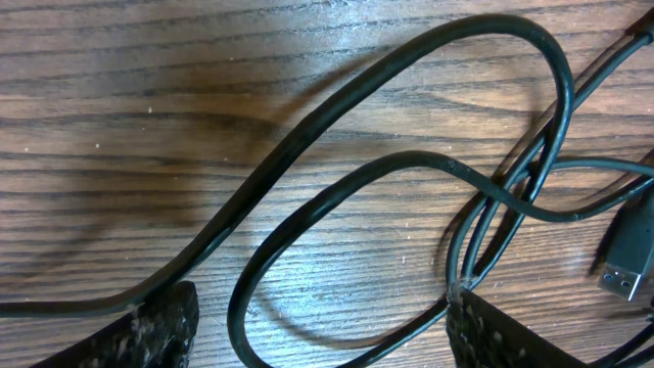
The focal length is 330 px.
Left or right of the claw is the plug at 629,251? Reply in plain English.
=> With the gripper as reference, the plug at 629,251 sits to the right.
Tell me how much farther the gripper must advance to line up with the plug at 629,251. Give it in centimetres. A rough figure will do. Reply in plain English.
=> Ignoring sideways offset, the plug at 629,251 is ahead of the fingertips along the gripper's axis by 4 centimetres.
